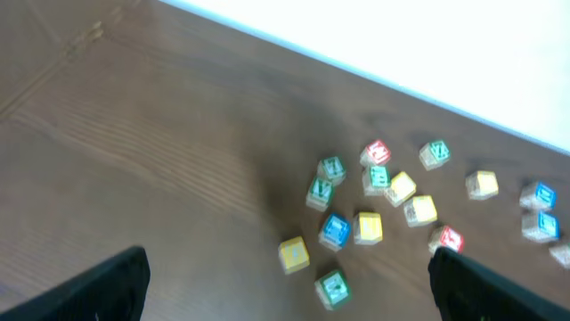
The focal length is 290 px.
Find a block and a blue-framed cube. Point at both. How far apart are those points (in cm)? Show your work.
Block: pixel (294, 254), depth ≈ 36.2 cm
Blue-framed cube: pixel (335, 232), depth ≈ 37.9 cm
Gap in the image plane ≈ 5.9 cm
Depth gap = 37.9 − 36.2 = 1.7 cm
Distance = √(gap in the image plane² + depth gap²) = √(5.9² + 1.7²) = 6.1 cm
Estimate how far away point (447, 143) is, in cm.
50.6
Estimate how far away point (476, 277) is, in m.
0.073
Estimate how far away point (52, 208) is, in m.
0.378
